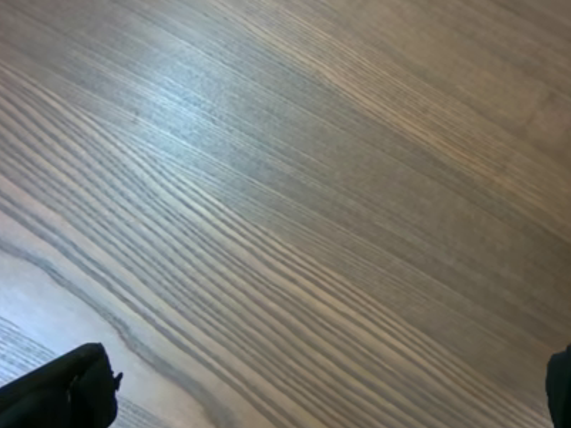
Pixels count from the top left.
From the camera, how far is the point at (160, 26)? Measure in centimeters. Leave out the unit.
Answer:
37.3
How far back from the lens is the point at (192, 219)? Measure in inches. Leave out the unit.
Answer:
13.7
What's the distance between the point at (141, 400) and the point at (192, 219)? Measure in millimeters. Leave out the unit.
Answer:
129
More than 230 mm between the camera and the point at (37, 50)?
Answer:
Yep.
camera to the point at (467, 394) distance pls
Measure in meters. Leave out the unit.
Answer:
0.319
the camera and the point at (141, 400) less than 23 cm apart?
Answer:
Nope.
